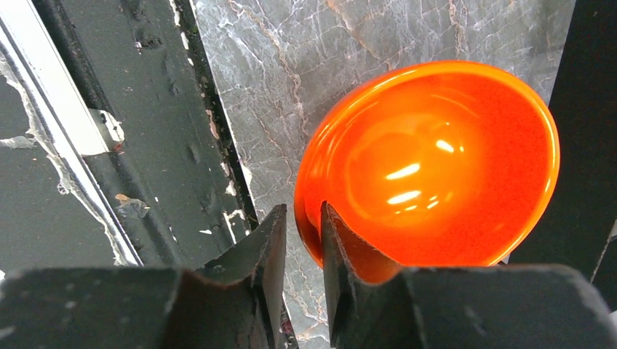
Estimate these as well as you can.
After going 7 centimetres forward, am I still short of the orange bowl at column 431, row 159?
No.
Lateral offset, tool tip to the orange bowl? No need to be exact. Write numbers in words.
Seven centimetres to the right.
